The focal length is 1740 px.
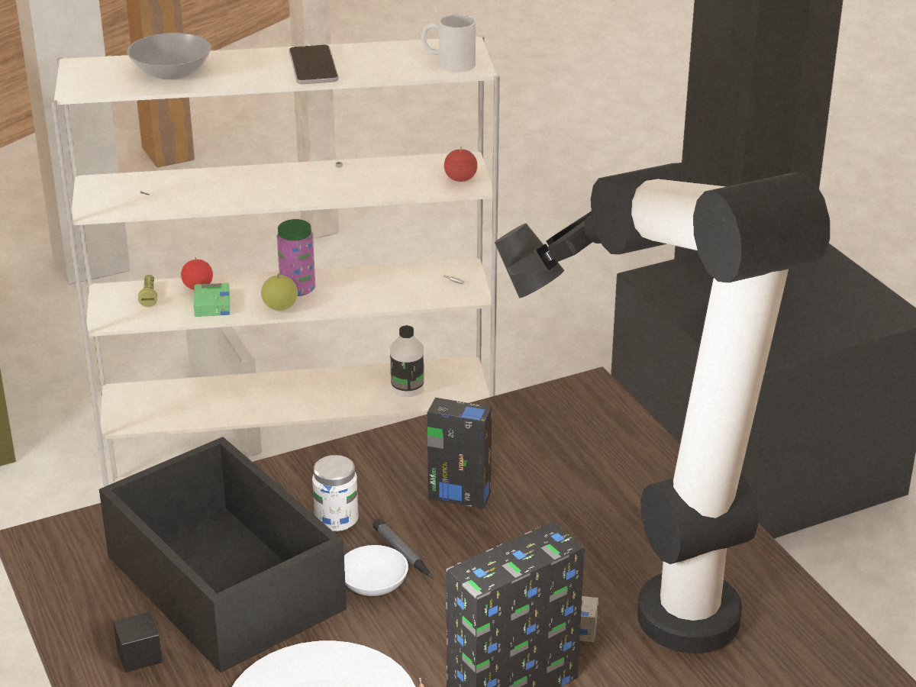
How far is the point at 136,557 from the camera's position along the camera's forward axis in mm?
2363

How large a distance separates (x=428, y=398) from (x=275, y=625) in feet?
4.55

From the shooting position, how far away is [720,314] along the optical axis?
78.57 inches

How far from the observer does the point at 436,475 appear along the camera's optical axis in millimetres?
2539

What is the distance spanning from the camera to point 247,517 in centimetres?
249.0

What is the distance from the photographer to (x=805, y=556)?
359.8cm

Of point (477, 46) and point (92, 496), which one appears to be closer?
point (477, 46)

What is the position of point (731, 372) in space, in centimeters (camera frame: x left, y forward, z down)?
(-32.1, 203.4, 3.4)

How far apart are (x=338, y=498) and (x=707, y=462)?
586mm

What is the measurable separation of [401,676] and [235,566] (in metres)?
0.34

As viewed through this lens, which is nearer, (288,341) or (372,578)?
(372,578)

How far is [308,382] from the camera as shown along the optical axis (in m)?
3.69

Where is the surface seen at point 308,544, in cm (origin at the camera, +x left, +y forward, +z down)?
(20.4, 235.9, 27.3)

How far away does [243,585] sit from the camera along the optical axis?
2220mm

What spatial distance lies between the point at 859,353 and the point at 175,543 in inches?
62.48

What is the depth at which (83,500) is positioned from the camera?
3757mm

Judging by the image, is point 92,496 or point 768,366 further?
point 92,496

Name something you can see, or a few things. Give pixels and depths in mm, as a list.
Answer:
- cup (517,250): 2564 mm
- marker (401,546): 2449 mm
